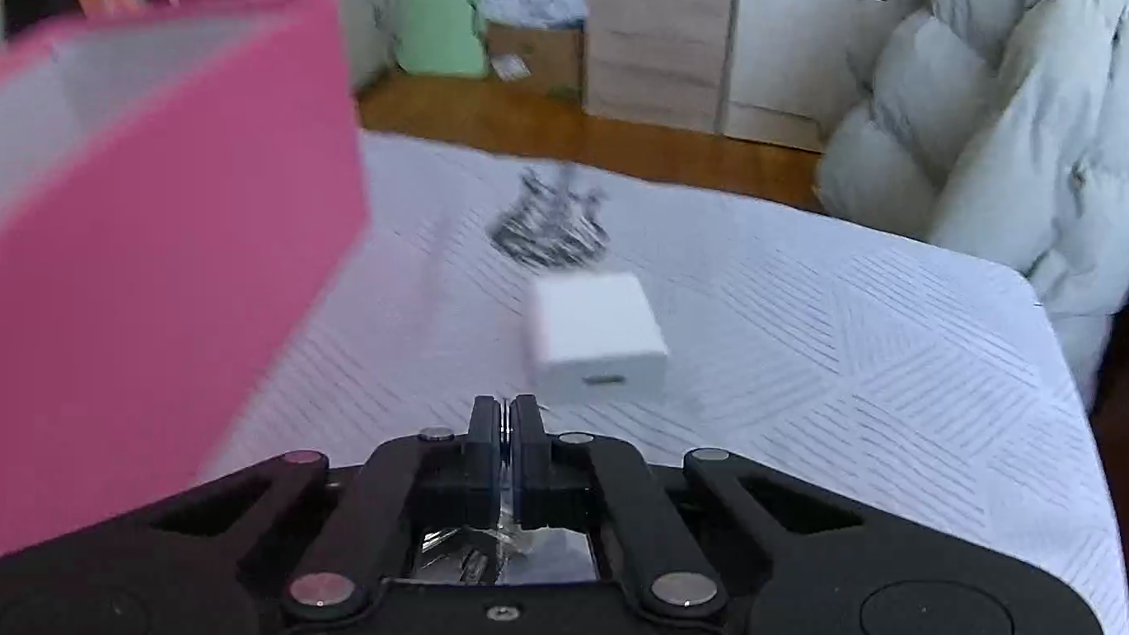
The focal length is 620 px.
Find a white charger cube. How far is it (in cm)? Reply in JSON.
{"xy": [597, 333], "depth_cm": 19.5}
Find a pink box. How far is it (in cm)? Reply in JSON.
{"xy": [123, 231], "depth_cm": 13.2}
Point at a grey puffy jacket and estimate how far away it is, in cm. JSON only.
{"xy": [1004, 74], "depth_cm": 46.2}
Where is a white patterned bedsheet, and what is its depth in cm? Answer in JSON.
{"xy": [840, 362], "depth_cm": 20.4}
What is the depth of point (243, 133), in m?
0.175
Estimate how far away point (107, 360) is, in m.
0.131
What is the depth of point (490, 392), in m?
0.204
